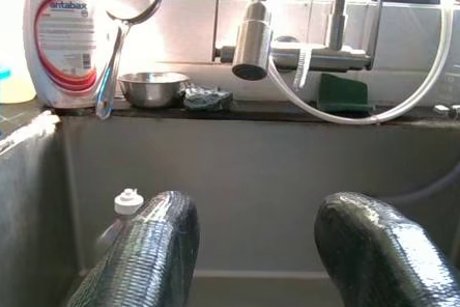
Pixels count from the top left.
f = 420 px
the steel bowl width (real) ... 74 millimeters
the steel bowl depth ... 479 millimeters
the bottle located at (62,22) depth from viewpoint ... 447 millimeters
